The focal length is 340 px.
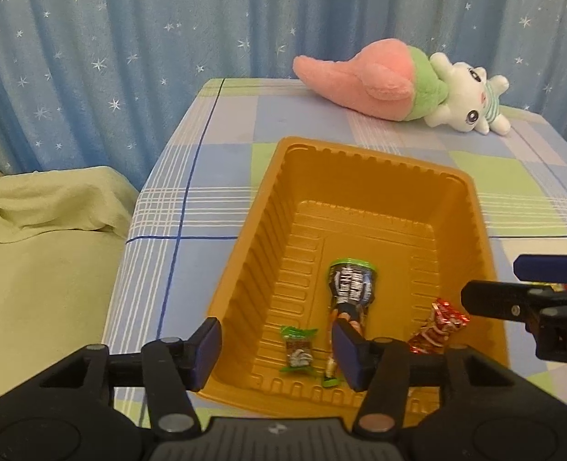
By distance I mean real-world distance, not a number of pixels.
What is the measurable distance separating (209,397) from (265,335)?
0.326 feet

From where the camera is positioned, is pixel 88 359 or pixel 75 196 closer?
pixel 88 359

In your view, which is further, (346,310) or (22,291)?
(22,291)

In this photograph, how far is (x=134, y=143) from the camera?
806mm

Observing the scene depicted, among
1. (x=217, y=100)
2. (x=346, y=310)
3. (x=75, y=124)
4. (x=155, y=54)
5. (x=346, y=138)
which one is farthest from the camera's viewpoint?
(x=75, y=124)

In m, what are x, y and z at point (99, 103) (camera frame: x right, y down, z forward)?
(-0.447, -0.315, 0.710)

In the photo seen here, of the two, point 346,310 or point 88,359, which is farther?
point 346,310

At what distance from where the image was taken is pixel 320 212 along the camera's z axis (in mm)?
372

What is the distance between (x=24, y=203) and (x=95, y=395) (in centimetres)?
96.6

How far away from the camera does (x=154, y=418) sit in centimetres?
5.9

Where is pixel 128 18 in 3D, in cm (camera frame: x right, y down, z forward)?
(-33.2, -46.5, 58.3)

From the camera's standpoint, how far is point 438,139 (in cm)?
49.7

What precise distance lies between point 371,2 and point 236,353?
72.9 cm

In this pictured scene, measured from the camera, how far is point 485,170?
0.447m

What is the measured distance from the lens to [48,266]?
722 mm

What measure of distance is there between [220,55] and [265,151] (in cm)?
35.5

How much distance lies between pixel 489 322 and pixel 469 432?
206mm

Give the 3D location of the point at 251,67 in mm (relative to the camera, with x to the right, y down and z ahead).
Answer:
(-67, -352, 676)

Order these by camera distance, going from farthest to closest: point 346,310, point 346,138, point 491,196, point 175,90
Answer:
point 175,90 > point 346,138 > point 491,196 > point 346,310

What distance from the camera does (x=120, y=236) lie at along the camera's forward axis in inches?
31.47

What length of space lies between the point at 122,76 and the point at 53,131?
310mm

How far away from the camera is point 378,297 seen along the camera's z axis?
0.302 metres

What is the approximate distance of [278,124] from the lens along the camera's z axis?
1.675 ft
